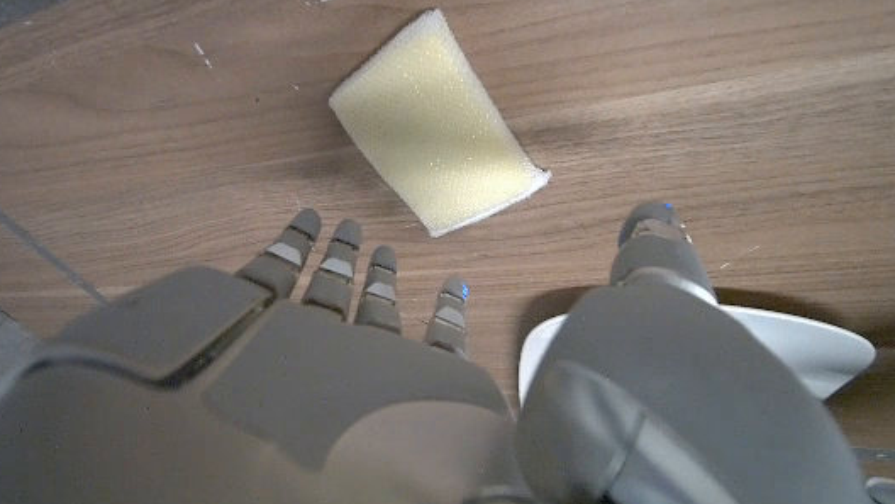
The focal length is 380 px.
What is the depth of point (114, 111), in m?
0.246
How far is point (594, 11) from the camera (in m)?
0.161
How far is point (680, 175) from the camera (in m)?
0.202
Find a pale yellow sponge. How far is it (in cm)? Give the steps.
Position in the image: (414, 107)
Edge pixels: (380, 51), (489, 215)
Span in pixels = √((489 - 380)² + (215 - 51)²) = 197 px
Physical span ≈ 10.4 cm
Distance from the camera = focal length · physical span / span in pixels = 380 · 10.4 / 197 = 20.1 cm
